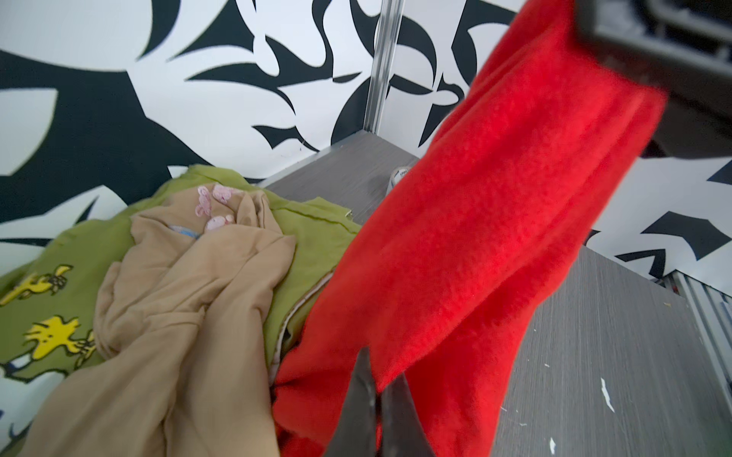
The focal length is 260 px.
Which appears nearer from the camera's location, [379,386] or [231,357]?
[379,386]

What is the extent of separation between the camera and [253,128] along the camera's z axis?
424 millimetres

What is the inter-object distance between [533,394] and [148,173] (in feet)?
1.775

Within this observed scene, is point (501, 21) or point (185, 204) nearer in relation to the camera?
point (185, 204)

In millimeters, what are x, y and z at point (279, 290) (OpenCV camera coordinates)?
(-86, 60, 229)

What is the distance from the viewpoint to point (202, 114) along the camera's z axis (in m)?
0.351

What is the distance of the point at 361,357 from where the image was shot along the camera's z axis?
0.281 feet

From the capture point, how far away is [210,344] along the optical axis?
7.17 inches

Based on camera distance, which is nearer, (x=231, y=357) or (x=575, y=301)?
(x=231, y=357)

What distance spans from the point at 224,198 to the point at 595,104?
0.330m

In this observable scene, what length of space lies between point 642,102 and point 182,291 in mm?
279

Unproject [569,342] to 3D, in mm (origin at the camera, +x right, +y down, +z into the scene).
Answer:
(269, 160, 352)

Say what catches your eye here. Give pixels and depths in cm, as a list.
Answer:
- aluminium corner post [380,67]: 61.6 cm

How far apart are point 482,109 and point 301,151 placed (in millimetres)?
517

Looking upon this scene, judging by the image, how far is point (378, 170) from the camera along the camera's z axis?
557 millimetres

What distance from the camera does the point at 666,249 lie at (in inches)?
19.68

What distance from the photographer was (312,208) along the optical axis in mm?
328

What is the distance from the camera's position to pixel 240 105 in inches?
15.31
